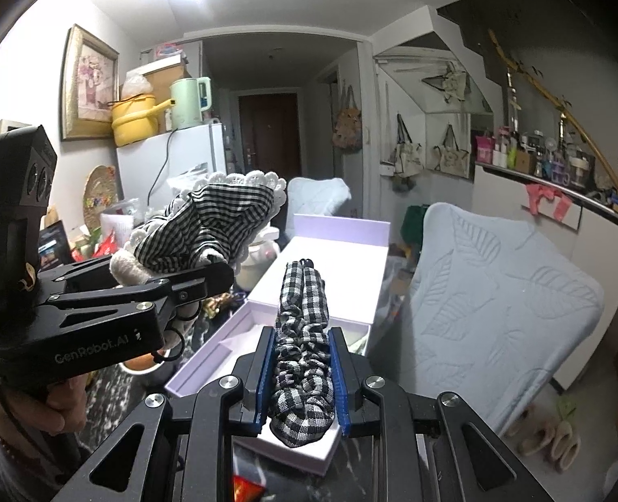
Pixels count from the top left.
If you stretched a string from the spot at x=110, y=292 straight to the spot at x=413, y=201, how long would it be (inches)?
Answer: 91.2
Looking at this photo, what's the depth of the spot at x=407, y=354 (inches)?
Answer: 20.1
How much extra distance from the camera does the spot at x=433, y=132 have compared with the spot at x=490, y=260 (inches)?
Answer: 60.0
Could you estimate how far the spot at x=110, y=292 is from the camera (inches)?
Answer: 3.4
